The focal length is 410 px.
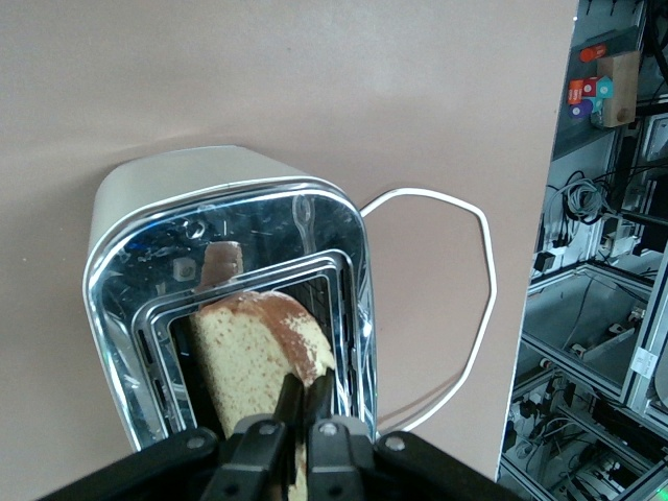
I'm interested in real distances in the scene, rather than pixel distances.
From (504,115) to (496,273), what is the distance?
225 millimetres

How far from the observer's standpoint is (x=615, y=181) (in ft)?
5.944

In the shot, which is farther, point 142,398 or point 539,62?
point 539,62

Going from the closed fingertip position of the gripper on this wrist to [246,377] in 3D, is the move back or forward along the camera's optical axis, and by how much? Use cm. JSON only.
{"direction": "forward", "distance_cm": 2.2}

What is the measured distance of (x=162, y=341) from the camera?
0.199 metres

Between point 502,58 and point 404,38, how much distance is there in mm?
141

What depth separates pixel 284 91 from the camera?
0.362 m

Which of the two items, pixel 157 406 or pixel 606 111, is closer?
pixel 157 406

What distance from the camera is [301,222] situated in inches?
8.37

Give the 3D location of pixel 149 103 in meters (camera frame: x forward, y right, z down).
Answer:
(0.316, -0.148, -0.117)

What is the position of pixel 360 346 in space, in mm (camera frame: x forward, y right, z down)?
(262, 15, 61)

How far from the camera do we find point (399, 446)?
0.106 metres

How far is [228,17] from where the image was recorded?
0.321m

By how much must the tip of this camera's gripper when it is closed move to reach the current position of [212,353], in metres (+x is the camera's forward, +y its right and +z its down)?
(0.038, -0.051, -0.009)

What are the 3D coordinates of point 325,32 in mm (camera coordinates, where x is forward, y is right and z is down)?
(361, -11, -198)

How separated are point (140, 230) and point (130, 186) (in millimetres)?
70

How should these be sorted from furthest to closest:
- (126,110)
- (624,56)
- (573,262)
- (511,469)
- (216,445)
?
(573,262)
(511,469)
(624,56)
(126,110)
(216,445)

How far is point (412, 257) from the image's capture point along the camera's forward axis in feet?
1.655

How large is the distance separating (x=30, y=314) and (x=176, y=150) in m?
0.179

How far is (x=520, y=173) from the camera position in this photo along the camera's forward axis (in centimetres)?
54.5

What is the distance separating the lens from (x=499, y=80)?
473 millimetres

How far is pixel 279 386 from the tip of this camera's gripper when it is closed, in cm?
1.4

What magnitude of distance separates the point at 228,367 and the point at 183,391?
0.039m

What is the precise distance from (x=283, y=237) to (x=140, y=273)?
2.74 inches

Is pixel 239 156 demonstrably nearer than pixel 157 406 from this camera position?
No

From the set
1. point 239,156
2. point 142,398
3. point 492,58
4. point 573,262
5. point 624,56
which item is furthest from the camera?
point 573,262

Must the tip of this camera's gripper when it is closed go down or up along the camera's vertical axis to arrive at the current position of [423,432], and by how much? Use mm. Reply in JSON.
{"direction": "down", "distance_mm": 229}
